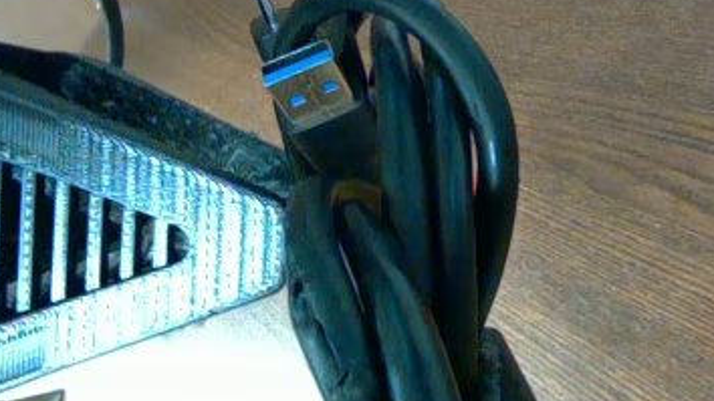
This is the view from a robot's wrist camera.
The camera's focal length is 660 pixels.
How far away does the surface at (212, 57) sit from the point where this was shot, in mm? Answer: ~561 millimetres
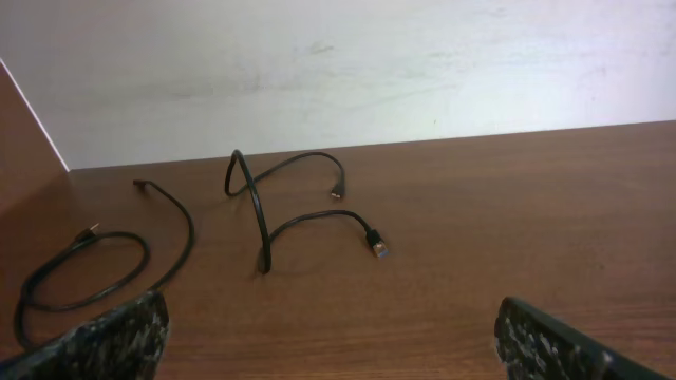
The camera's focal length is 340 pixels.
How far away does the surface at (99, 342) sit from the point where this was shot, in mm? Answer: ~67 millimetres
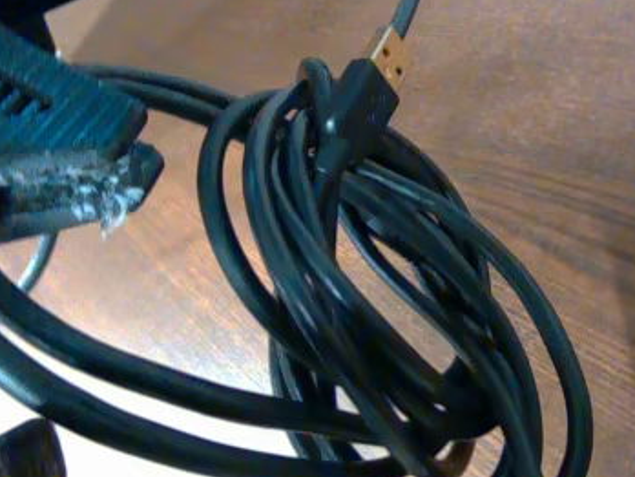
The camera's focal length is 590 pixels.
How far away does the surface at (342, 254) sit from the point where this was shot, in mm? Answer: ~297 millimetres
